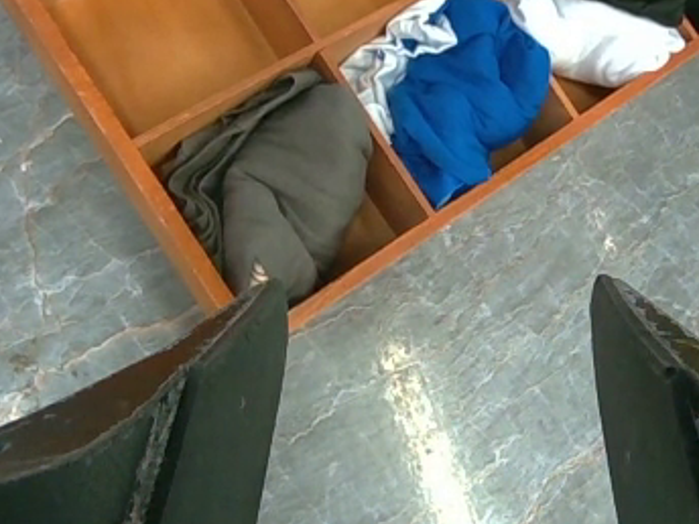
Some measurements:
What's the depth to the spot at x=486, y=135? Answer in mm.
about 331 mm
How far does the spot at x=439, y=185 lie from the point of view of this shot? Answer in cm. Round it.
about 32 cm
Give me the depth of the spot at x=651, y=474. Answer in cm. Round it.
about 10 cm
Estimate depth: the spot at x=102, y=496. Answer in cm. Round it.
about 8 cm
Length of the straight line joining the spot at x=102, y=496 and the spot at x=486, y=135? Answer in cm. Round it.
about 28 cm
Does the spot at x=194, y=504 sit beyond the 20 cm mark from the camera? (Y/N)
N
